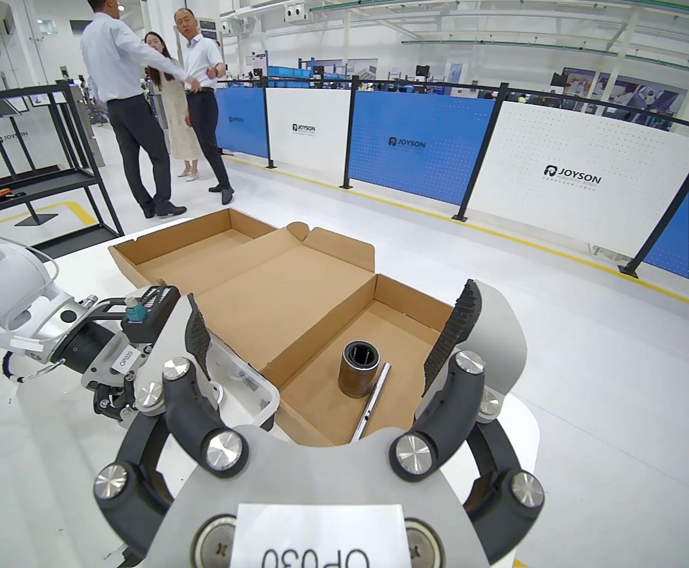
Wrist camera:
(1) What's the distance to point (x=517, y=11) from the camera position in m? Just the number.
Solution: 2.86
(2) The thin metal rod at (x=372, y=400) from point (x=109, y=41), distance in m? Just the number.
Solution: 2.59
(3) Which is nearer to the camera, would you say: point (x=276, y=198) or point (x=111, y=335)?
Solution: point (x=111, y=335)
